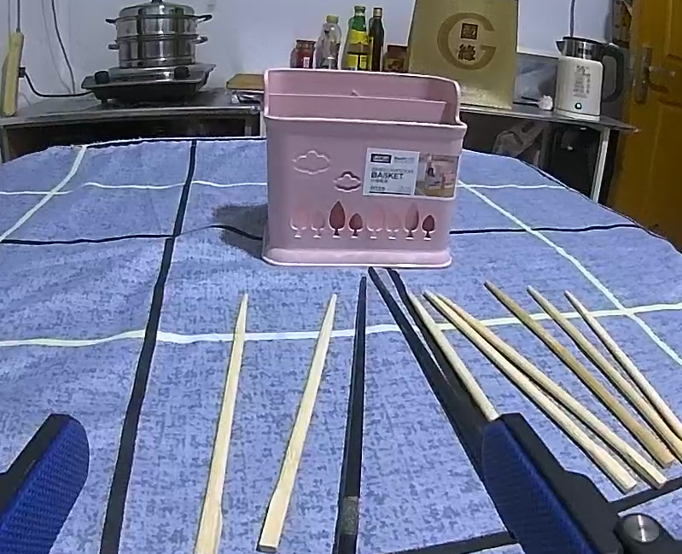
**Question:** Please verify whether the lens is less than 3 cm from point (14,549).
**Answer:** No.

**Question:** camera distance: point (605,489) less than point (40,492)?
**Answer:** No.

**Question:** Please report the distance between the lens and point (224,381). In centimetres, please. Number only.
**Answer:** 25.8

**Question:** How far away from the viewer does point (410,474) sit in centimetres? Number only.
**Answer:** 21.1

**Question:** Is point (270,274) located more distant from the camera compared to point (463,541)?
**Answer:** Yes.

